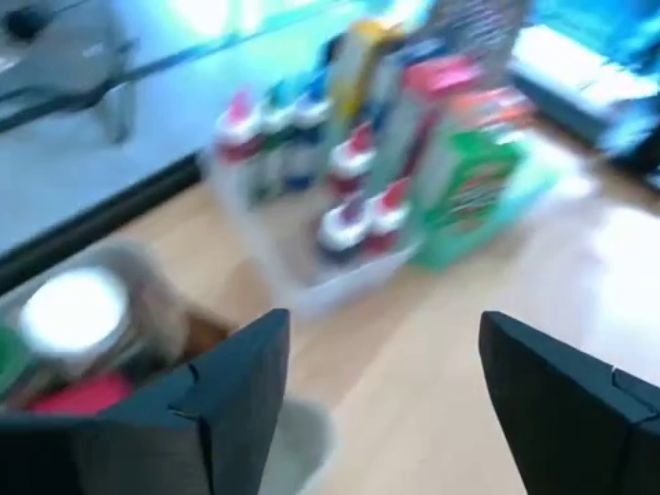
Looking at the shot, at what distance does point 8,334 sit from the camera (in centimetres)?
21.5

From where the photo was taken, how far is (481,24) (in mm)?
501

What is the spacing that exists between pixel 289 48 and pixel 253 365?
2.42 m

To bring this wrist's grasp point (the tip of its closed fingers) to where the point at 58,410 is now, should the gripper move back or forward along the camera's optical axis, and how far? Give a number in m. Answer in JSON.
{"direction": "forward", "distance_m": 0.114}

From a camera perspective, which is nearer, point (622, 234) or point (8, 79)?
point (622, 234)

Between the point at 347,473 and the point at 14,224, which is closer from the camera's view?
the point at 347,473

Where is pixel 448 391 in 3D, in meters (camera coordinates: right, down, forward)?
(0.097, 0.117, 0.358)

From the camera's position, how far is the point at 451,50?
53.0cm

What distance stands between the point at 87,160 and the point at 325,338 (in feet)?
4.87

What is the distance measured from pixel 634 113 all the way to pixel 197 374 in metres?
0.79

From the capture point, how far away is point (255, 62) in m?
2.13

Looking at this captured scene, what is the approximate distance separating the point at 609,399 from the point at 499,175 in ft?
1.15

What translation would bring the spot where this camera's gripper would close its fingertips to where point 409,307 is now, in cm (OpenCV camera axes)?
(5.9, 3.4, 29.3)

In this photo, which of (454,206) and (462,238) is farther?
(462,238)

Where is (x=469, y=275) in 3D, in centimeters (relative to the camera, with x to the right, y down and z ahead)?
(13.9, 2.8, 43.8)

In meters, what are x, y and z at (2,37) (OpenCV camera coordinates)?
(-0.999, -0.639, 1.378)

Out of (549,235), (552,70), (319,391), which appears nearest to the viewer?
(319,391)

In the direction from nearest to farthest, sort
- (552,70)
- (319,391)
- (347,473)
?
(347,473)
(319,391)
(552,70)

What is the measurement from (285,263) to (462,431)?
0.668 feet

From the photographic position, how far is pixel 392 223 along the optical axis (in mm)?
336

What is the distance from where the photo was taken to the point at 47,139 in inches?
61.69

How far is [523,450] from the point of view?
0.273ft

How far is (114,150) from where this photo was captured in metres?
1.59

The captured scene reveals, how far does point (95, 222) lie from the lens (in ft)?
1.23

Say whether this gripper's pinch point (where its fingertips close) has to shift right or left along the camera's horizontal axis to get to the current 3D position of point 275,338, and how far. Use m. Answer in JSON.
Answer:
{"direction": "left", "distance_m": 0.024}

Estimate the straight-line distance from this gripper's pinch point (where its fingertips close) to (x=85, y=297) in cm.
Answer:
18.7

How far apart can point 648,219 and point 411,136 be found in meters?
0.35
